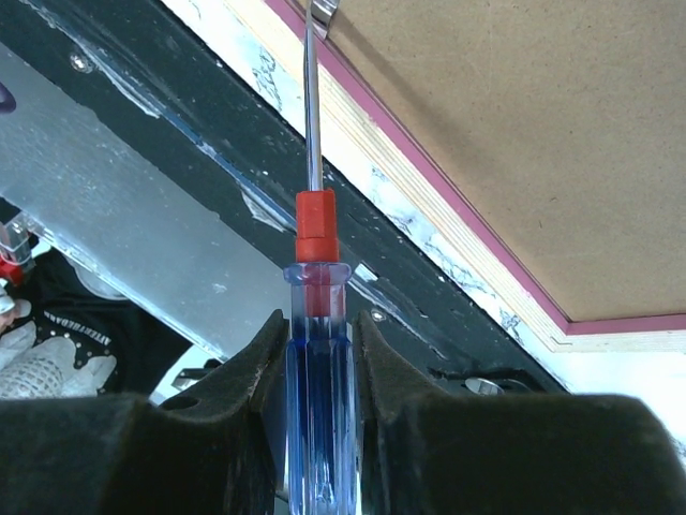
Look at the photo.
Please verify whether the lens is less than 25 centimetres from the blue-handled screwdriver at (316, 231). Yes.
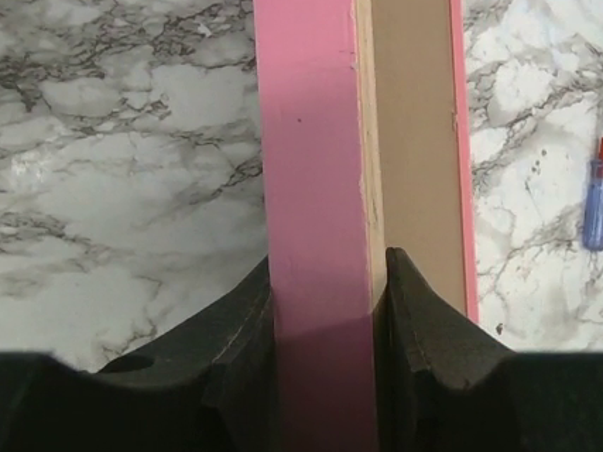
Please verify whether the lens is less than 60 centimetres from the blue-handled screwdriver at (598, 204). Yes.
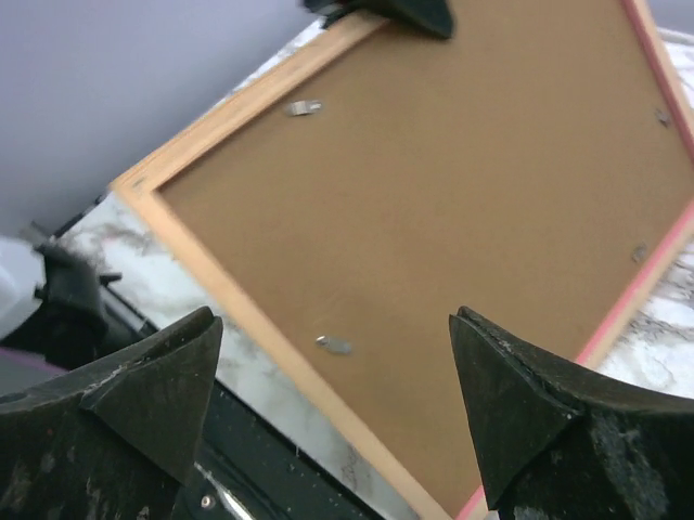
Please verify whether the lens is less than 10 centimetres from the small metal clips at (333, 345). No.
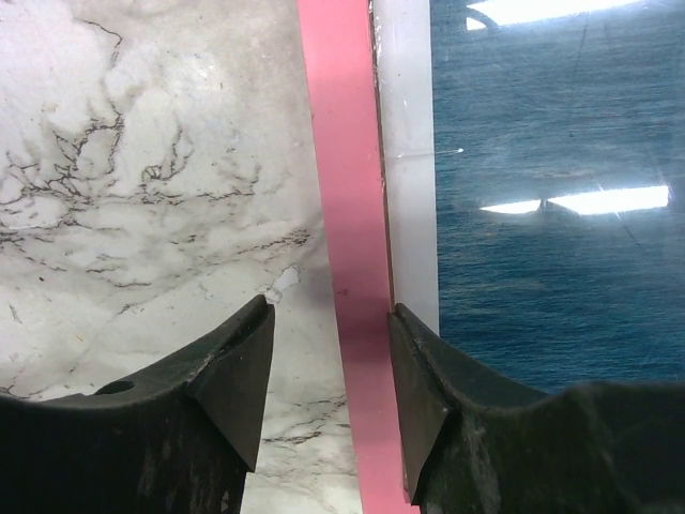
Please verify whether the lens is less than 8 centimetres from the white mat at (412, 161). No.
